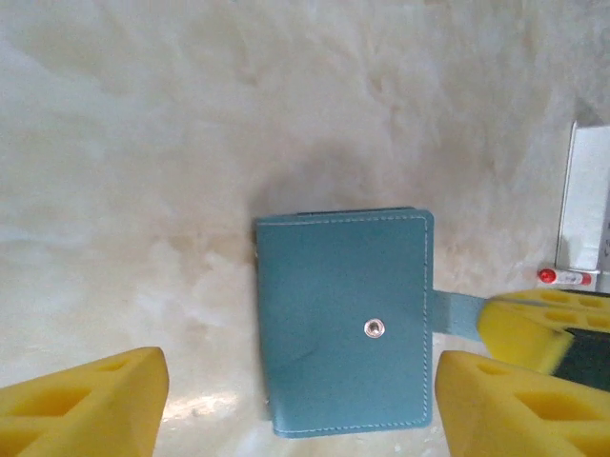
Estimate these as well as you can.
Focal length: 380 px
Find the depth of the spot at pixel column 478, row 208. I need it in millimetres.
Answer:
305mm
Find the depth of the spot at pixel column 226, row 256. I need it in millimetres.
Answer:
163mm
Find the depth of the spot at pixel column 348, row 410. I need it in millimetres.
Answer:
176mm
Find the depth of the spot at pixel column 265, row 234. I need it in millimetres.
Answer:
162mm
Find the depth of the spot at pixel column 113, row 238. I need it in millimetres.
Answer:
134mm
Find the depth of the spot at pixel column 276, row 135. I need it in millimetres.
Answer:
175mm
